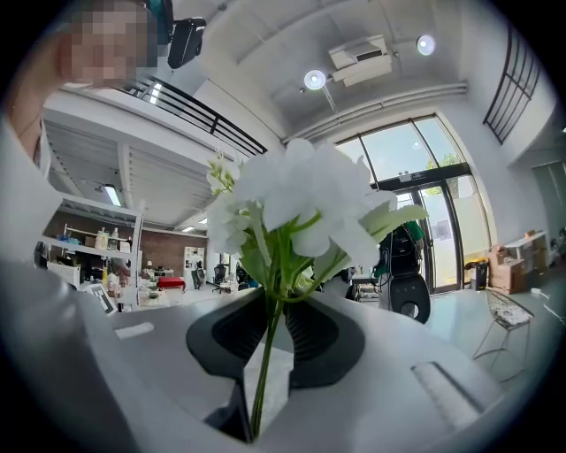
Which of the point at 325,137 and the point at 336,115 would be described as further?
the point at 325,137

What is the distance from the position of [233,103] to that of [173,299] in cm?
519.4

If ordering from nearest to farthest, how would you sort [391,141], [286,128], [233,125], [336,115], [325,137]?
[233,125] → [391,141] → [336,115] → [325,137] → [286,128]

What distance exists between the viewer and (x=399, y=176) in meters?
2.44

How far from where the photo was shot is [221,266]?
16.721 feet

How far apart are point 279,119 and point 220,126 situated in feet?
8.56

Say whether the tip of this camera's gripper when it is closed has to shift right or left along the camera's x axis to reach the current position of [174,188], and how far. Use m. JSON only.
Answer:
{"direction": "left", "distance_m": 2.293}

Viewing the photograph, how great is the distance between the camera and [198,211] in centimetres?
340.6

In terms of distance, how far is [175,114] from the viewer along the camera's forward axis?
144.0 cm

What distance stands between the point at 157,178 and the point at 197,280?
4.55 meters

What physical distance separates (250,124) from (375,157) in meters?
3.39

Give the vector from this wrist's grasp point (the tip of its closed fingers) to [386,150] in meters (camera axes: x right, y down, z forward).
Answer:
(2.765, -1.912, 2.594)

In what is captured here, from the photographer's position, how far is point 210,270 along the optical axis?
5301 mm

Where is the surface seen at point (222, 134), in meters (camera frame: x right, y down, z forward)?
(-1.062, -1.630, 2.102)

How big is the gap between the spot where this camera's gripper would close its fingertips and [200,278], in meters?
6.42

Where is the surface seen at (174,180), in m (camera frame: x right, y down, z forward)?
(-2.116, -0.831, 2.223)

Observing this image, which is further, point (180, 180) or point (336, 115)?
point (336, 115)

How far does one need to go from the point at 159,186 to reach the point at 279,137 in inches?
145.34

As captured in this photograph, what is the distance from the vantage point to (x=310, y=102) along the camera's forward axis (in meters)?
3.34

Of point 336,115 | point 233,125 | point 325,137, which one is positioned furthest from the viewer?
point 325,137

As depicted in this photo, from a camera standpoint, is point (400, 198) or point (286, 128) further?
point (286, 128)

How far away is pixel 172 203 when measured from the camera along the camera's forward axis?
3.11m

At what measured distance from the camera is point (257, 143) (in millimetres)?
2802

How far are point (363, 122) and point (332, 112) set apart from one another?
99.2cm

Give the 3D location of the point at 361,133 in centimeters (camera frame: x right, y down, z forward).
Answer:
(238.9, -262.3, 315.4)

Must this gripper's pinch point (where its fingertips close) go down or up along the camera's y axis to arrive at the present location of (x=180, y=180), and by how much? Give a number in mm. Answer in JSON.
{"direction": "up", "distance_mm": 882}

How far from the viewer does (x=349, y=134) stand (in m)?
3.27
